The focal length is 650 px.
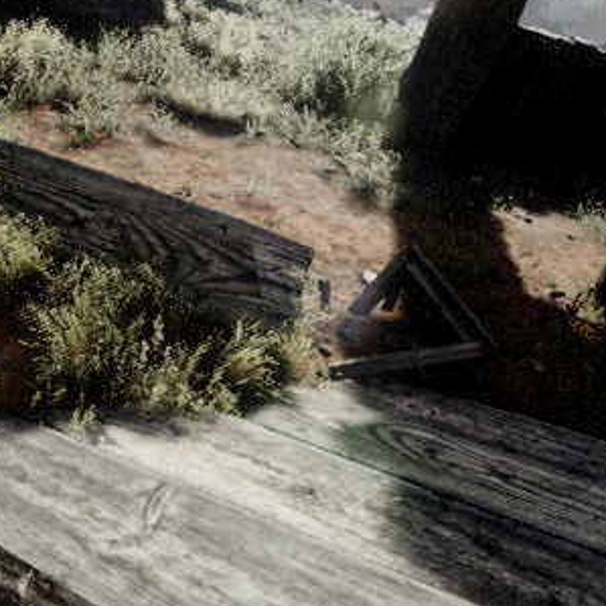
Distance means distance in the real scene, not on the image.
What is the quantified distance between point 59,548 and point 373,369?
1.32 meters

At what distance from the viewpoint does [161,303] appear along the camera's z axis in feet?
7.50

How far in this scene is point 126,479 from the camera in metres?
1.54

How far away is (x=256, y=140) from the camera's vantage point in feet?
14.1

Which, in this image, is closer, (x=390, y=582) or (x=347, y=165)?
(x=390, y=582)

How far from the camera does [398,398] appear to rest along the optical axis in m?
2.27

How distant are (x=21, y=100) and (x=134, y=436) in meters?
2.76

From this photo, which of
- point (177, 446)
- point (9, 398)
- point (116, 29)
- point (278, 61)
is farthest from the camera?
point (278, 61)

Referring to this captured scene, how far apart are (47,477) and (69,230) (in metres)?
1.15

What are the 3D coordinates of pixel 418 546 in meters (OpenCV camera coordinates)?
(0.24, 0.46, 1.36)

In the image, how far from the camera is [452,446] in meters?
1.86

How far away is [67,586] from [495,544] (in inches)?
31.2

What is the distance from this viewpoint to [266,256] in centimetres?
230

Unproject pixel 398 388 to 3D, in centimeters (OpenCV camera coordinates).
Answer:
(35, 28, 235)

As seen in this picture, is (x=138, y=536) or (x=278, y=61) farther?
(x=278, y=61)

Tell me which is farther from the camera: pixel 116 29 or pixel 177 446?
pixel 116 29

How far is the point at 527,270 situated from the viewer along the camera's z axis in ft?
12.2

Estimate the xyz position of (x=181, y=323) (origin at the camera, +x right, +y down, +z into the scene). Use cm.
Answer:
(-41, 5, 234)

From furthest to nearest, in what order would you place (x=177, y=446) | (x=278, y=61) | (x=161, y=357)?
(x=278, y=61) > (x=161, y=357) > (x=177, y=446)

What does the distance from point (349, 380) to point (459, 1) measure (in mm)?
3579

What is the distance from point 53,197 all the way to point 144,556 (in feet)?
5.28

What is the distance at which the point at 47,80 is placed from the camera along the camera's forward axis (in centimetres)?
380

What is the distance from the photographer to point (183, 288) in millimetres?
2337
